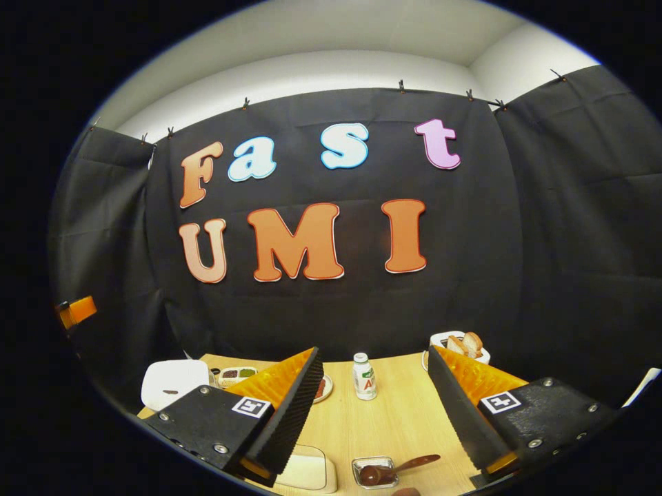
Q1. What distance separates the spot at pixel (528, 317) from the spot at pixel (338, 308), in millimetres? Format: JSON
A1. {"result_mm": 807}

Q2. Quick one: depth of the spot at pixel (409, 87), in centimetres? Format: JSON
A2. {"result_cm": 83.9}

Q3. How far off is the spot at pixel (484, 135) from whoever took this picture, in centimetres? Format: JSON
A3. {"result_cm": 73.0}

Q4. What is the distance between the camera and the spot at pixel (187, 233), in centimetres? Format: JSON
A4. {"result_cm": 89.0}

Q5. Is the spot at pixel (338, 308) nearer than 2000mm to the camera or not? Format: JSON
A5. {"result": true}

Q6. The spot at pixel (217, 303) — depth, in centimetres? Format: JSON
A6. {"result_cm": 89.0}

